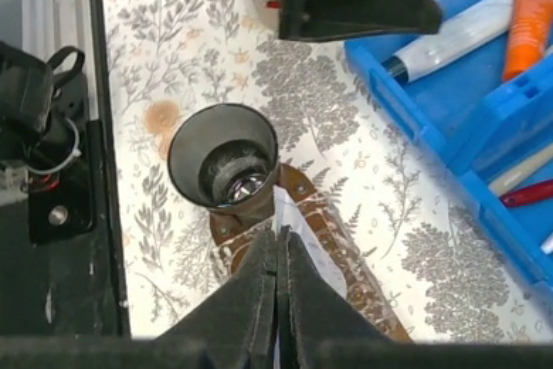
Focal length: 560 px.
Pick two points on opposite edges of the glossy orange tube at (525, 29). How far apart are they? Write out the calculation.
Real span ≈ 3.2 cm
Edge pixels: (511, 28), (549, 33)
Span in the image = sqrt((549 - 511)^2 + (33 - 28)^2) = 38 px
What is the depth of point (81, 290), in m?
0.529
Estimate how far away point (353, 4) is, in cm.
26.8
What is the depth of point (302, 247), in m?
0.131
